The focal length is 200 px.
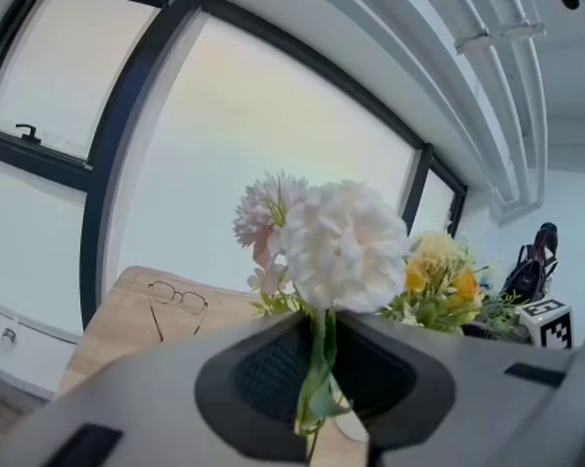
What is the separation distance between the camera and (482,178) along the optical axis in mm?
1262

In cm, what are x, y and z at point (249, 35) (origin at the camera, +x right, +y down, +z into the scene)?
(-22.2, -88.7, 66.5)

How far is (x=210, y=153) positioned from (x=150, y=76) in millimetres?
383

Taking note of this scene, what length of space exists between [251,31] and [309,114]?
48.6 cm

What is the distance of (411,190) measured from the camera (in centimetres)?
125.6

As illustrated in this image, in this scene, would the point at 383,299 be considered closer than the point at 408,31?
Yes

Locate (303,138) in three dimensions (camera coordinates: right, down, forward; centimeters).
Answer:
(4.7, -46.5, 92.0)

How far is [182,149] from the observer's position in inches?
29.05

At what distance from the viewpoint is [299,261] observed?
0.103 meters

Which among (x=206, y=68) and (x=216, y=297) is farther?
(x=206, y=68)

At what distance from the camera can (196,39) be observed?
598mm

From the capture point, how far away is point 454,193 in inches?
62.83

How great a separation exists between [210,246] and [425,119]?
1.361 metres

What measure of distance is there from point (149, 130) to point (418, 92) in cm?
123.6

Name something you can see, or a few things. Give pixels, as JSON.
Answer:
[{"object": "blooms", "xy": [339, 244]}, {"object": "stems", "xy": [319, 369]}]

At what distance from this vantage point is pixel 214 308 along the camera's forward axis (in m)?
0.487

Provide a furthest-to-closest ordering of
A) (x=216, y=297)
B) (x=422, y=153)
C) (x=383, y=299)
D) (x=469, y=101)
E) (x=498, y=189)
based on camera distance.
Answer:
(x=498, y=189)
(x=422, y=153)
(x=469, y=101)
(x=216, y=297)
(x=383, y=299)

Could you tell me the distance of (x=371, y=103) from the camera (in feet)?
3.077
